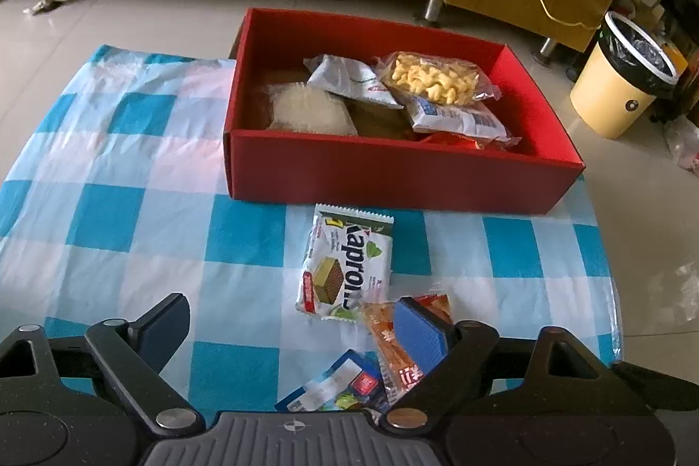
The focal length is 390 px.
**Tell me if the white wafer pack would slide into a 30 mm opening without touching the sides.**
No.

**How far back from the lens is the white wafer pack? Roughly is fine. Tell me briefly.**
Depth: 257 mm.

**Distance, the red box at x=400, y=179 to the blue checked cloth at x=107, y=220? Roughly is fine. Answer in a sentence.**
I'd say 218 mm.

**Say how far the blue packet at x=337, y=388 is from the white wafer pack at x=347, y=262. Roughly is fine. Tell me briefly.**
Close to 83 mm.

